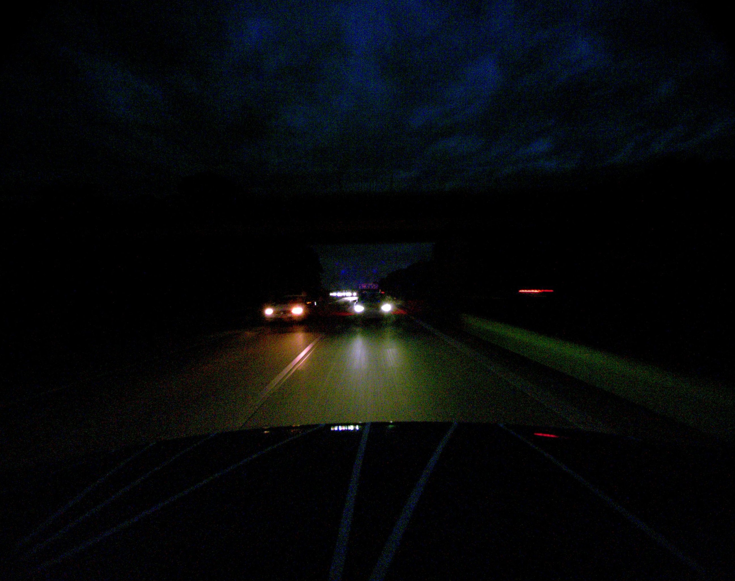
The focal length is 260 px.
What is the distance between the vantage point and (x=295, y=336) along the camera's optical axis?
970 cm

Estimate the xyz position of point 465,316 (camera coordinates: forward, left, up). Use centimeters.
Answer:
(922, -344, -82)

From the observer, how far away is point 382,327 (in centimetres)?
1109

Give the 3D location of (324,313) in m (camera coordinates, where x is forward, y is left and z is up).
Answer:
(19.74, 3.40, -1.52)

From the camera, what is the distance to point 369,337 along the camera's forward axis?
359 inches

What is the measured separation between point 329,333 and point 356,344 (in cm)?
229

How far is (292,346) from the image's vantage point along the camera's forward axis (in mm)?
8025

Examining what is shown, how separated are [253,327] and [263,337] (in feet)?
10.9

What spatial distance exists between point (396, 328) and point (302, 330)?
4.01 m

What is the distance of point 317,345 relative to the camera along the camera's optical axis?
26.5 ft

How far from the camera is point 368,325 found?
11.7m

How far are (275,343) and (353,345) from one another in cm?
269

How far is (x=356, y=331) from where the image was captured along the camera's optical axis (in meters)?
10.6

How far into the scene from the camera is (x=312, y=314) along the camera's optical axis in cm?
1522

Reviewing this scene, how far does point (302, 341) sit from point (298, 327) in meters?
4.08

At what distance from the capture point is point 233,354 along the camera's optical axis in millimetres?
7207

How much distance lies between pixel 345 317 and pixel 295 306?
3.77m

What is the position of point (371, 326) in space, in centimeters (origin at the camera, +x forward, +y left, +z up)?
(1123, -13, -146)
